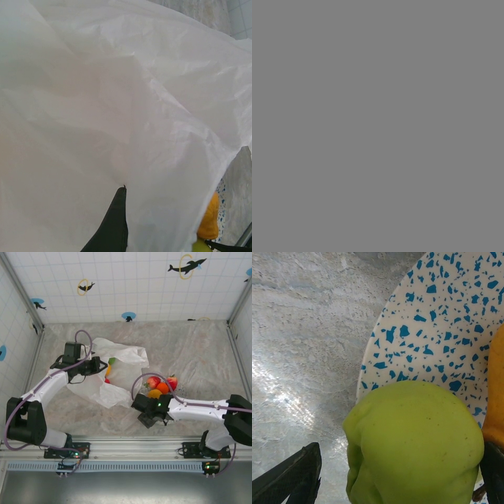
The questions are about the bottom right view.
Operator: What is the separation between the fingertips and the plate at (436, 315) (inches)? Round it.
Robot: 3 inches
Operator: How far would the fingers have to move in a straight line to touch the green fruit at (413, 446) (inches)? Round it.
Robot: 1 inch
